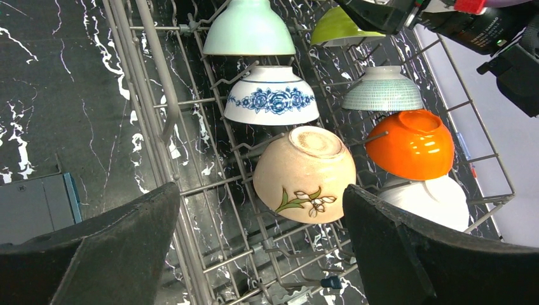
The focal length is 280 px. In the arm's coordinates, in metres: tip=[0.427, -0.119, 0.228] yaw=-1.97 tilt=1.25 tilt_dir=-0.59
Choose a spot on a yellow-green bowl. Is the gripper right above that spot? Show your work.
Yellow-green bowl: at (335, 32)
Where the gripper would land: (177, 219)
Error right in the image: about 0.174 m
Error up in the image: about 0.262 m
Image right, in the arm's axes = (cos(yaw), sin(yaw)) = (cos(-1.97), sin(-1.97)) = (-0.389, -0.921)
Image up, in the arm's axes = (-sin(yaw), cos(yaw)) = (0.921, -0.389)
Move = error right * image right + error up * image up = 0.174 * (-0.389, -0.921) + 0.262 * (0.921, -0.389) = (0.174, -0.262) m
Target = tip + move = (0.427, -0.119) + (0.174, -0.262) = (0.601, -0.381) m
Distance to move = sqrt(0.174^2 + (-0.262)^2) = 0.315 m
Lined up (within 0.02 m)? 0.315 >= 0.02, so no
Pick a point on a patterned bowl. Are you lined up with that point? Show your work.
Patterned bowl: at (270, 100)
Where the gripper would land: (177, 219)
Error right in the image: about 0.060 m
Error up in the image: about 0.117 m
Image right, in the arm's axes = (cos(yaw), sin(yaw)) = (cos(-1.97), sin(-1.97)) = (-0.389, -0.921)
Image up, in the arm's axes = (-sin(yaw), cos(yaw)) = (0.921, -0.389)
Move = error right * image right + error up * image up = 0.060 * (-0.389, -0.921) + 0.117 * (0.921, -0.389) = (0.084, -0.101) m
Target = tip + move = (0.427, -0.119) + (0.084, -0.101) = (0.511, -0.220) m
Distance to move = sqrt(0.084^2 + (-0.101)^2) = 0.131 m
Lined up (within 0.02 m)? 0.131 >= 0.02, so no
